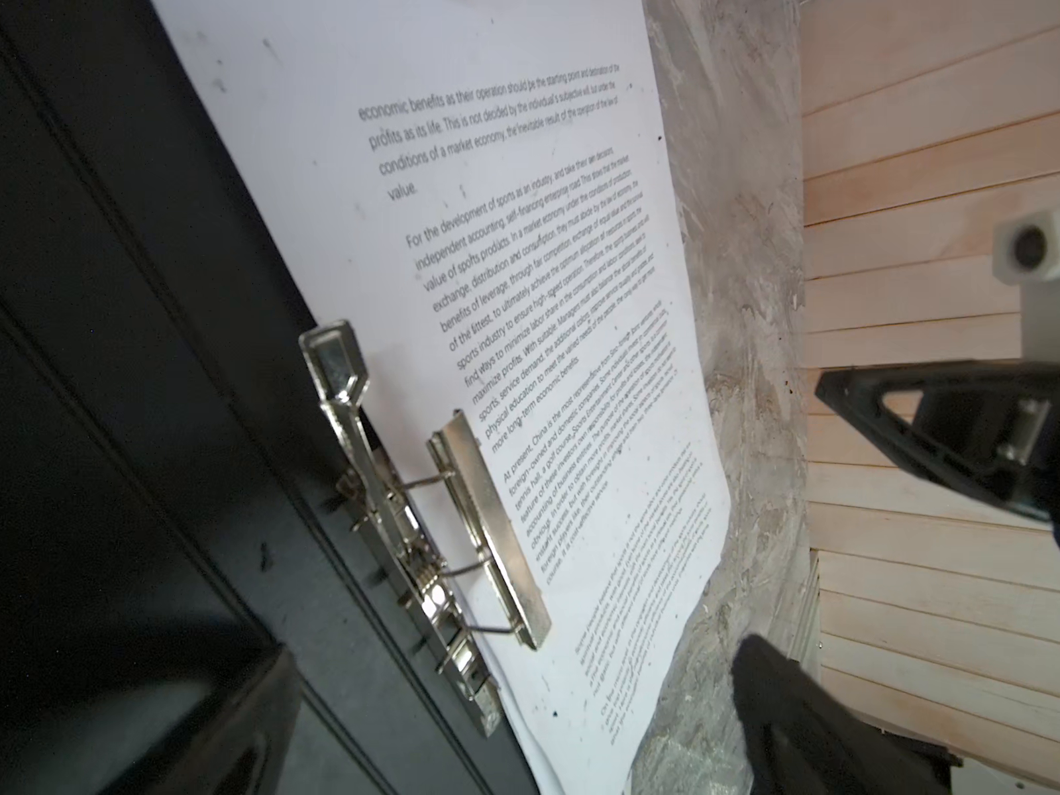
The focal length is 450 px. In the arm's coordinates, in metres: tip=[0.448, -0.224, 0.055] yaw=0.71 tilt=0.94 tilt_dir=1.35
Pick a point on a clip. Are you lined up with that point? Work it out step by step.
Clip: pixel (485, 530)
Spot straight below the gripper: (405, 615)
Offset right in the image ≈ 0.005 m
Offset up in the image ≈ 0.025 m
Image right, in the arm's axes = (cos(yaw), sin(yaw)) = (cos(0.71), sin(0.71)) = (0.758, 0.652)
Image up, in the arm's axes = (-sin(yaw), cos(yaw)) = (-0.652, 0.758)
Move = offset right × image right + offset up × image up = 0.005 × (0.758, 0.652) + 0.025 × (-0.652, 0.758) = (-0.013, 0.022) m
Goal = tip + move = (0.448, -0.224) + (-0.013, 0.022) = (0.435, -0.202) m
Distance to move = √((-0.013)² + 0.022²) = 0.026 m
Lined up (within 0.02 m)? 0.026 ≥ 0.02, so no
